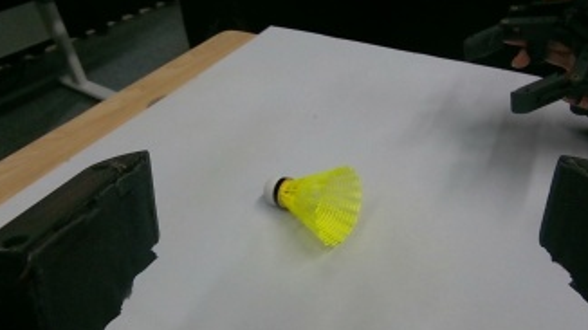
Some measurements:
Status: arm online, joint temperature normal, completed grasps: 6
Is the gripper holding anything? No, the nearest gripper's jaws are open and not holding anything.
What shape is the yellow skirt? A flared cone
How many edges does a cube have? Twelve edges
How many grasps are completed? 6 grasps
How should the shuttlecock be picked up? Grip it gently by the firm white tip so the netted skirt isn't crushed.
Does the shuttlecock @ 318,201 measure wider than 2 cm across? yes
